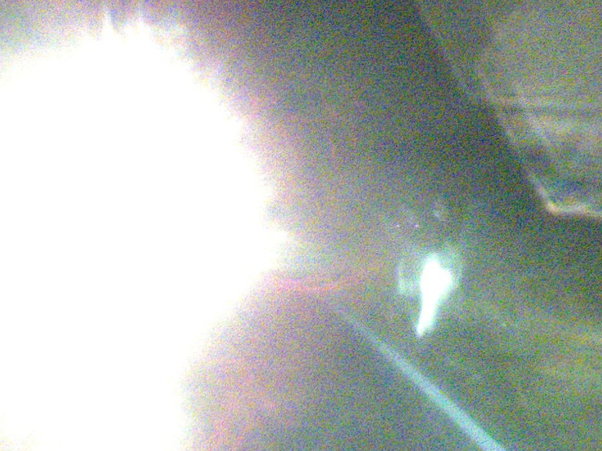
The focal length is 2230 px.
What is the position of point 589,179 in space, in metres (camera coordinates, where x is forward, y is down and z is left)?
(29.26, -0.60, -3.80)

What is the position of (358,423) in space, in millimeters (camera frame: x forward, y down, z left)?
(15806, 1396, -409)

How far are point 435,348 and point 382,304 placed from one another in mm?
9297

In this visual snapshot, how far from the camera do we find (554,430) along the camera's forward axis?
1484 cm

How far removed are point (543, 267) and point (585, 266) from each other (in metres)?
2.97

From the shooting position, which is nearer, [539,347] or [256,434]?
[256,434]

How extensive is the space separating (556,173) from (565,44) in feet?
19.3

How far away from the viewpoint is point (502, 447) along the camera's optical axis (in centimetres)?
1424

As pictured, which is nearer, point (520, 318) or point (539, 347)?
point (539, 347)

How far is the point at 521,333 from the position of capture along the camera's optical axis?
2545cm

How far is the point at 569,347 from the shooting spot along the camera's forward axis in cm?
2328

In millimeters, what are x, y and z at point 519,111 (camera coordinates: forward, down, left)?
(43765, -2214, -4286)

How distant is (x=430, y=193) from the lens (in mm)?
56790

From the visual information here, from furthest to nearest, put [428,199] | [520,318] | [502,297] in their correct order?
1. [428,199]
2. [502,297]
3. [520,318]

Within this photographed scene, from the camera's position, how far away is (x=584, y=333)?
23.5 m

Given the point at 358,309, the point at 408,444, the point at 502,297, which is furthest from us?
the point at 358,309

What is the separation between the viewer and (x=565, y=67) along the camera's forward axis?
40.3m

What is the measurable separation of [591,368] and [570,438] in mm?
4903

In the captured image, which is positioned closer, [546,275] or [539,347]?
[539,347]

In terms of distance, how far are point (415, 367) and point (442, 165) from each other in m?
41.5

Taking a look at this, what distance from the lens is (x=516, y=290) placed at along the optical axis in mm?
28475

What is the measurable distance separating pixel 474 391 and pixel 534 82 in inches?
941

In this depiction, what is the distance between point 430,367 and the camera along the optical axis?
2115 centimetres
